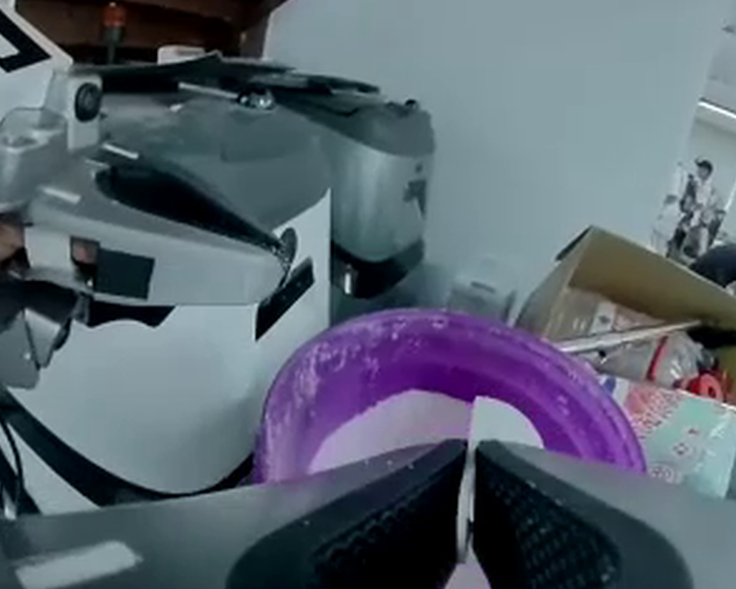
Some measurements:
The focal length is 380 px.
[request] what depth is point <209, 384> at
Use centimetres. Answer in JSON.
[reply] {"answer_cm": 41.1}
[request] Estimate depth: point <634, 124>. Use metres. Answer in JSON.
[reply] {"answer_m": 0.941}
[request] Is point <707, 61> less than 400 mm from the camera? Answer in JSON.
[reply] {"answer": false}
